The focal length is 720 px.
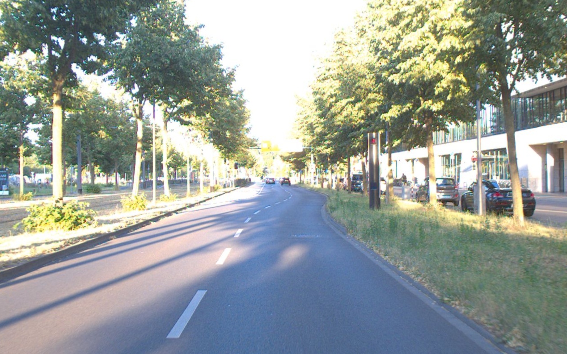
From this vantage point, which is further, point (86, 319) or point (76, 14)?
point (76, 14)

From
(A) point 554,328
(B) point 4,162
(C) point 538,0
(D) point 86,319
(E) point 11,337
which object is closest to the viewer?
(A) point 554,328

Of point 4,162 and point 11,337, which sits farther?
point 4,162

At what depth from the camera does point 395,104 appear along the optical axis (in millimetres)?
27072

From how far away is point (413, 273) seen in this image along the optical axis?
1143 cm

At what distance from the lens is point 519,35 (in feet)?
65.7

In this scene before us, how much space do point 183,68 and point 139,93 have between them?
2.28 metres

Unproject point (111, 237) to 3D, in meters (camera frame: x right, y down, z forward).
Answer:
(-4.30, 1.44, 18.05)

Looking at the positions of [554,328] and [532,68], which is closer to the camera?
[554,328]

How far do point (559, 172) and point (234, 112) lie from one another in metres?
26.0

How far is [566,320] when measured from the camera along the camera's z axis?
682 cm

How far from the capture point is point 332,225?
993 inches

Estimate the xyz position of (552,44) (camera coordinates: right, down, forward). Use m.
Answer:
(6.41, -3.01, 17.15)

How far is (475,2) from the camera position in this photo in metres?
17.0

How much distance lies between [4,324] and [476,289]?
18.3 feet

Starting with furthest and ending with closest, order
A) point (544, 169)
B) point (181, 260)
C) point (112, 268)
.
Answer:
1. point (544, 169)
2. point (181, 260)
3. point (112, 268)

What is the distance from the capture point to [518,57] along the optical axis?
738 inches

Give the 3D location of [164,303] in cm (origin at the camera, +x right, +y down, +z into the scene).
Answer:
(-151, 152, 914)

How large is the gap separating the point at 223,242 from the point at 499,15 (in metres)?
8.64

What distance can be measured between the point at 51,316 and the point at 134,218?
55.9 ft

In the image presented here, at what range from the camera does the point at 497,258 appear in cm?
1219

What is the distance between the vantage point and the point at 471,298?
8.36 meters

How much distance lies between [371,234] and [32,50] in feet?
28.3
